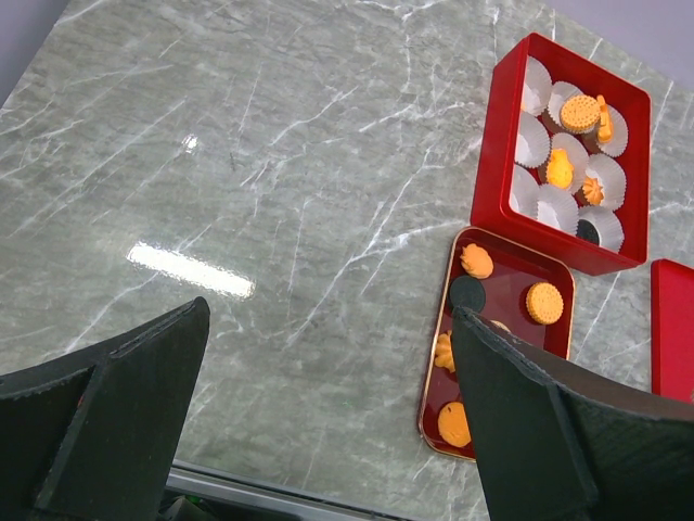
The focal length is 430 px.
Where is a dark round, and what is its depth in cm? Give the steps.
Location: (466, 292)
Endpoints: (449, 290), (485, 296)
Span in the image = √((485 − 449)² + (296 − 290)²) = 36 px
True span ≈ 4.1 cm
Distance = focal length × true span ÷ span in the image = 430 × 4.1 ÷ 36 = 49.0 cm
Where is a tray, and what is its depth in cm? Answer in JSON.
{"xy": [522, 266], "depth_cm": 50.0}
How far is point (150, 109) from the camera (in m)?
0.407
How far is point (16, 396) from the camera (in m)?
0.065
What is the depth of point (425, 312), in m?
0.452
